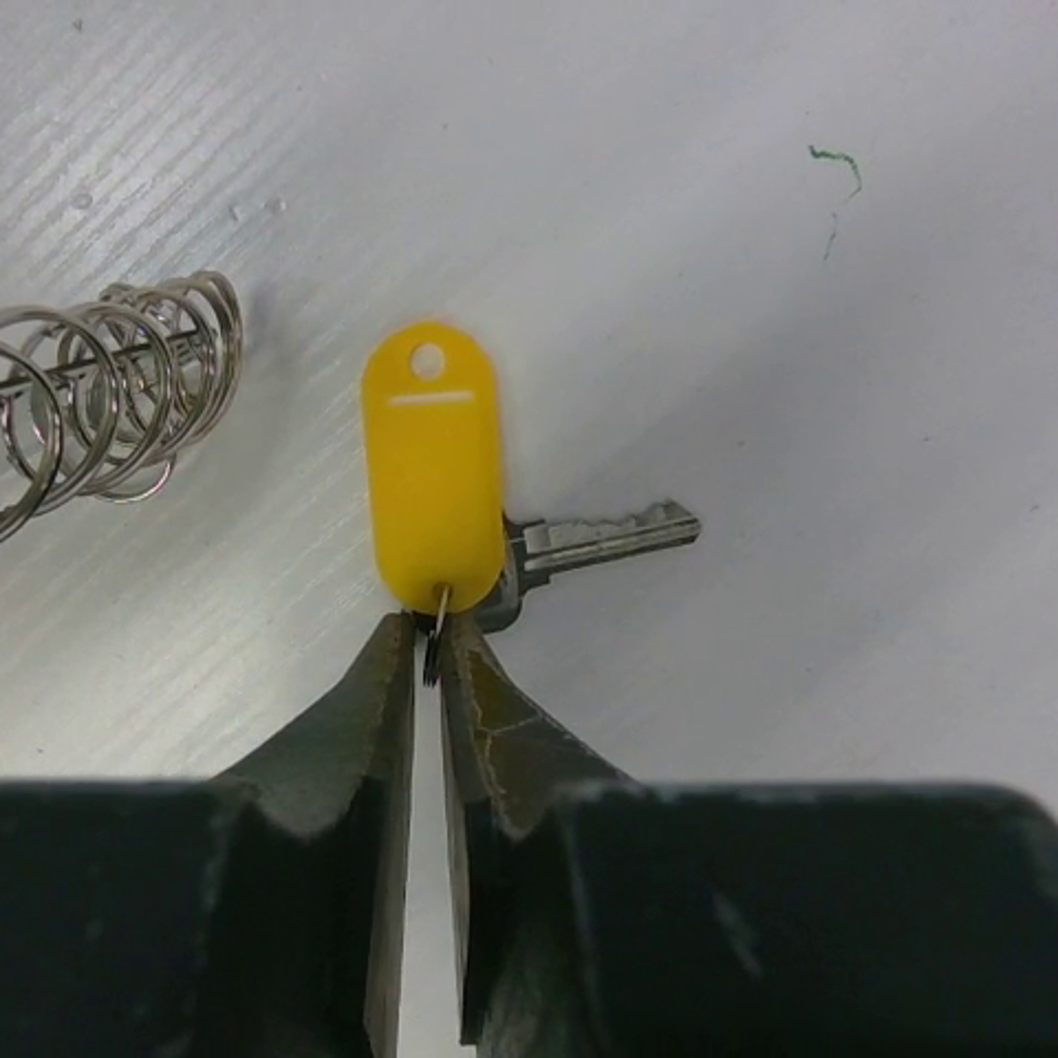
Planning a pinch grasp on the yellow-capped key at <426, 386>: how wide is it in cm? Tell me briefly. -> 2.1 cm or so.
How long is the yellow-capped key at <426, 386> at its longest point in cm? Tell me briefly. -> 4.4 cm or so.
At what distance from the camera does the yellow-capped key at <426, 386> appear in cm? Answer in a sentence. -> It's 14.0 cm away.
